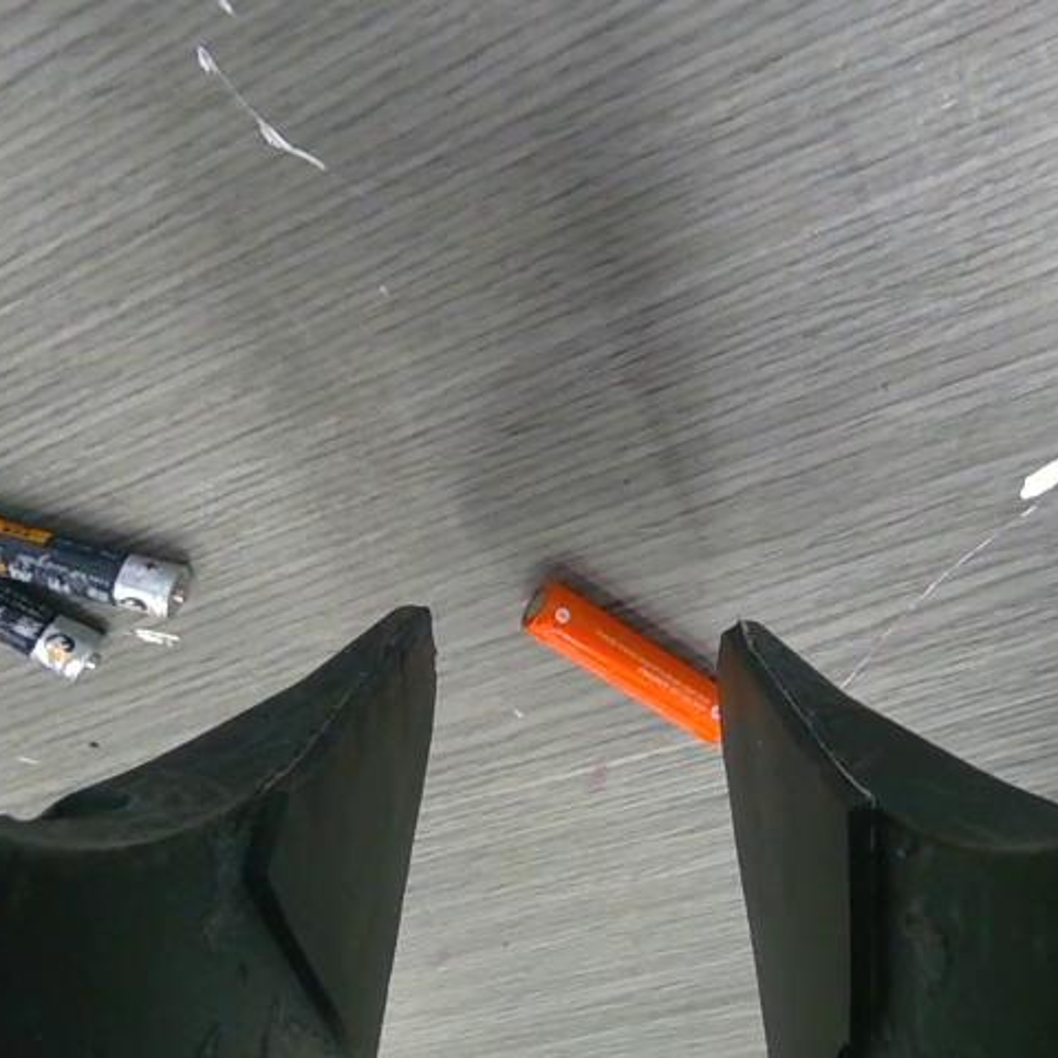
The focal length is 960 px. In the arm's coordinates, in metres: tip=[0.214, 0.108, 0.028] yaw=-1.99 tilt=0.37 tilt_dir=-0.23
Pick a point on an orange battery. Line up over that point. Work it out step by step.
Orange battery: at (571, 627)
Going straight down, the gripper lands at: (584, 572)
Gap right in the picture ~ -0.002 m
Gap up in the picture ~ -0.006 m
Picture right, in the arm's axes = (cos(yaw), sin(yaw)) = (cos(-1.99), sin(-1.99)) = (-0.407, -0.913)
Picture up, in the arm's axes = (-sin(yaw), cos(yaw)) = (0.913, -0.407)
Move = gap right * picture right + gap up * picture up = -0.002 * (-0.407, -0.913) + (-0.006) * (0.913, -0.407) = (-0.005, 0.004) m
Goal = tip + move = (0.214, 0.108) + (-0.005, 0.004) = (0.209, 0.112) m
Distance to move = sqrt((-0.005)**2 + 0.004**2) = 0.006 m
Already lined up (within 0.02 m)? 0.006 < 0.02, so yes
